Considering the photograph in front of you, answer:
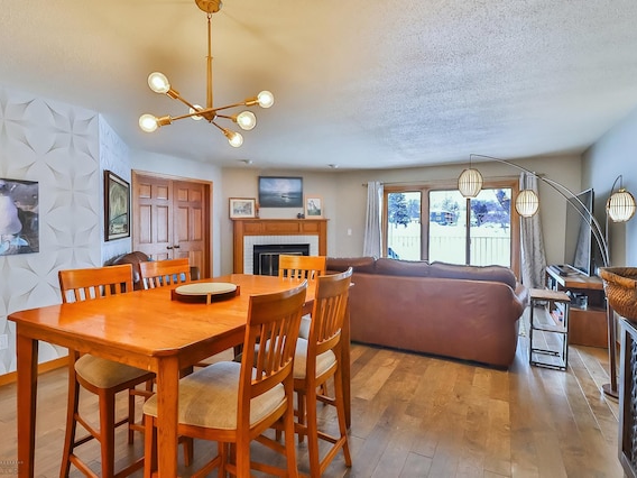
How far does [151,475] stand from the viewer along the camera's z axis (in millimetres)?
1265

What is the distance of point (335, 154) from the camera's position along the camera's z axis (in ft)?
17.2

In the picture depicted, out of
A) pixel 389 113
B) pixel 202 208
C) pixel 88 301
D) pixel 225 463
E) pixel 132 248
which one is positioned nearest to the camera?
pixel 225 463

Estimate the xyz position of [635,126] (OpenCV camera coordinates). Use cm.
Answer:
(283, -101, 320)

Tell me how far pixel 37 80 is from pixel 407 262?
334 cm

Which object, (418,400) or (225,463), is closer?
(225,463)

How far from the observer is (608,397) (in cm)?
252

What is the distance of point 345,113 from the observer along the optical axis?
3.38 meters

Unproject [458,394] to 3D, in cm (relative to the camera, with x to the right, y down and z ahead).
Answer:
(102, 113, 261)

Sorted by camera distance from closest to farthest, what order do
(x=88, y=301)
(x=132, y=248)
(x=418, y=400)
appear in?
(x=88, y=301)
(x=418, y=400)
(x=132, y=248)

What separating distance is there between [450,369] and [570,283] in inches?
64.1

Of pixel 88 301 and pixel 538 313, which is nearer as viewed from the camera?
pixel 88 301

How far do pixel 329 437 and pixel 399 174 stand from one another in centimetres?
546

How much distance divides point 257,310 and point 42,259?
2.80 meters

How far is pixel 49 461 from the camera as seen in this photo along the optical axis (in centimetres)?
183

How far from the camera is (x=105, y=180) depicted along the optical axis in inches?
140

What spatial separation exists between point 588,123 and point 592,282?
1.63m

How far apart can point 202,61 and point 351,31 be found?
3.26 ft

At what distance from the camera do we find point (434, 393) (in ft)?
8.59

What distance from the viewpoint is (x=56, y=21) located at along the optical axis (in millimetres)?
1829

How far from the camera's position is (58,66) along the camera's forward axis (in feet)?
7.69

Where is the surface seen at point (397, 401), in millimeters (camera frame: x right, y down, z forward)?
(552, 1133, 2496)

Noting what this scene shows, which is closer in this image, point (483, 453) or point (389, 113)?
point (483, 453)
